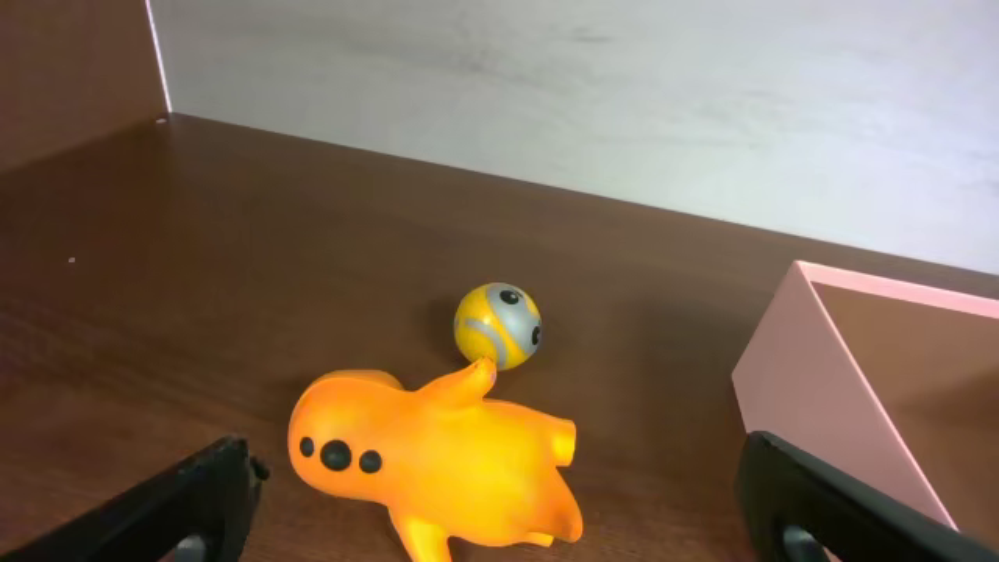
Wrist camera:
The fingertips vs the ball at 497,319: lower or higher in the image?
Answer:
Lower.
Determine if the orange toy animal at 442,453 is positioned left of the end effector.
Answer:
yes
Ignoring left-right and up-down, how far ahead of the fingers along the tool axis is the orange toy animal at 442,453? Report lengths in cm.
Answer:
Approx. 9.0 cm.
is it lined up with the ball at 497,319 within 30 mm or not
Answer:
no
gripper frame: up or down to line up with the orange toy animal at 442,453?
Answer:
Down.
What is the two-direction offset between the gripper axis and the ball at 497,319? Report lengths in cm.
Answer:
0.3 cm left / 8.3 cm down.
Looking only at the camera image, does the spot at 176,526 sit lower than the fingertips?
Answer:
Yes.
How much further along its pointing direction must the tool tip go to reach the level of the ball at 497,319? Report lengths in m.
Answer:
0.195 m forward.
